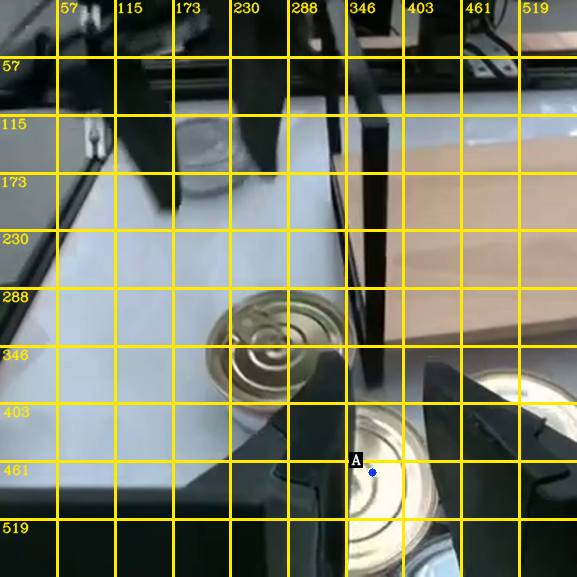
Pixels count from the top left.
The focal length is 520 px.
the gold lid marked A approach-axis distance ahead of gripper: 98 mm
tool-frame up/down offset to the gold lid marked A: down by 106 mm
